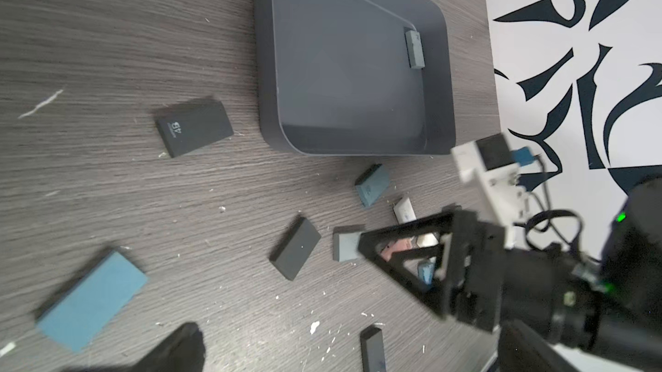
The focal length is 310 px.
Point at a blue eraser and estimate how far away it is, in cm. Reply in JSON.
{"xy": [80, 314], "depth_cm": 16.5}
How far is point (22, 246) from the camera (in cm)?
15.8
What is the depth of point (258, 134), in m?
0.258
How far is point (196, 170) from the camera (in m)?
0.221
